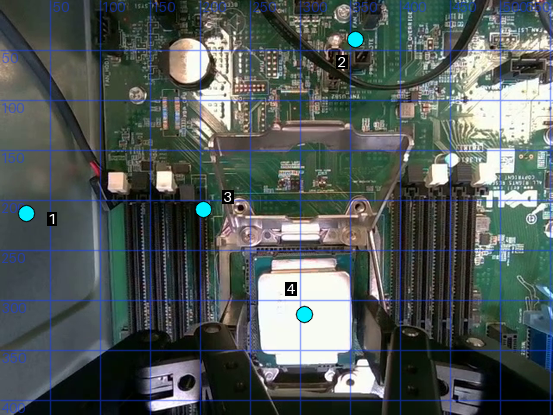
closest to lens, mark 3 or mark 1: Mark 1.
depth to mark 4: 5.7 inches.
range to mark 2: 6.1 inches.
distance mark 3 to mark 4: 2.6 inches.
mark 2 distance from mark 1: 5.9 inches.
